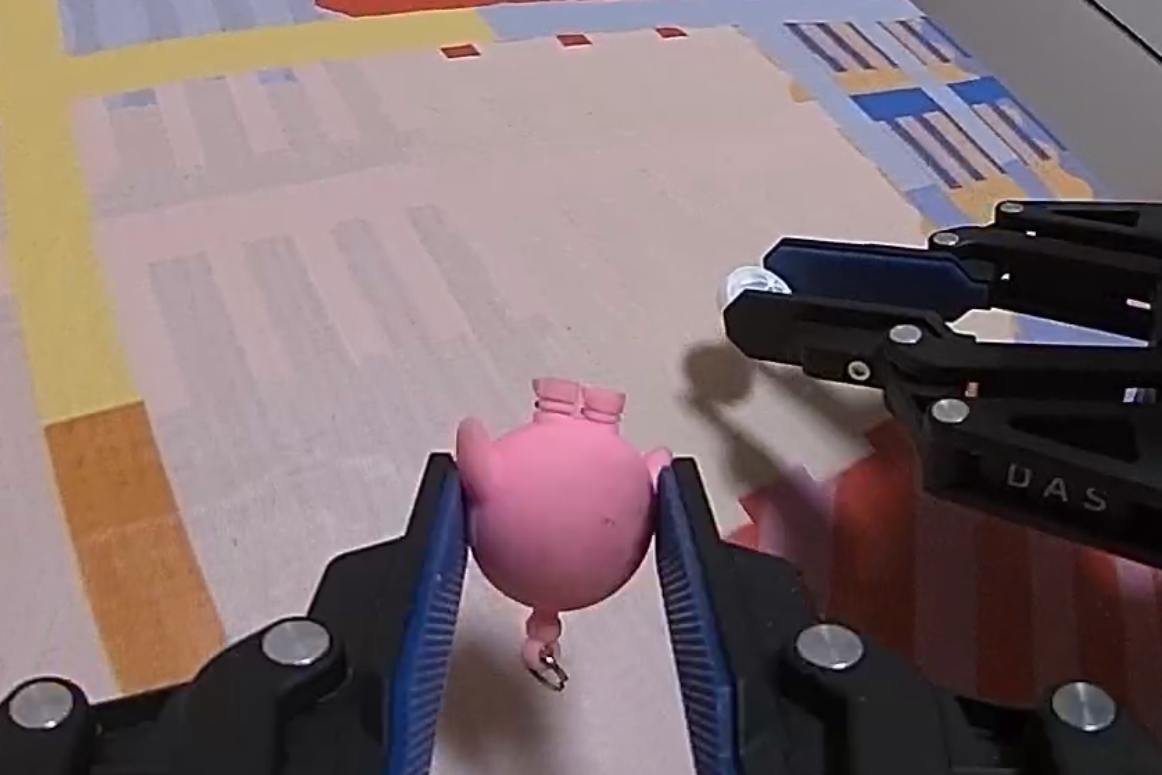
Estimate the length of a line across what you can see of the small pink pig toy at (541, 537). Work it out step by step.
Actual size ≈ 2.8 cm
Endpoints: (480, 568), (655, 481)
Size in pixels = √((655 - 480)² + (568 - 481)²) = 195 px
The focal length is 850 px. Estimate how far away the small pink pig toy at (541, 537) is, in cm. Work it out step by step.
Depth = focal length × actual size / size in pixels = 850 × 2.8 / 195 = 12.2 cm
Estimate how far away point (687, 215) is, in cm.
27.5
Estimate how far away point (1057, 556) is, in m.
0.22
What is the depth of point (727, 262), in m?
0.27
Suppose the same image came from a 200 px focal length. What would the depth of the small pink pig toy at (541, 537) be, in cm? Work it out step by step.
Depth = focal length × actual size / size in pixels = 200 × 2.8 / 195 = 2.9 cm
